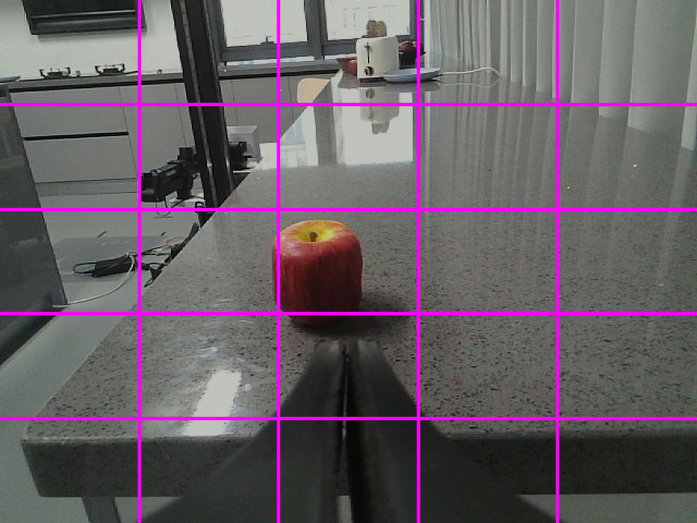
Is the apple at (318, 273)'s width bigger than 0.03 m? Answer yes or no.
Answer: yes
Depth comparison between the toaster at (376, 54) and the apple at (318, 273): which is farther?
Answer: the toaster
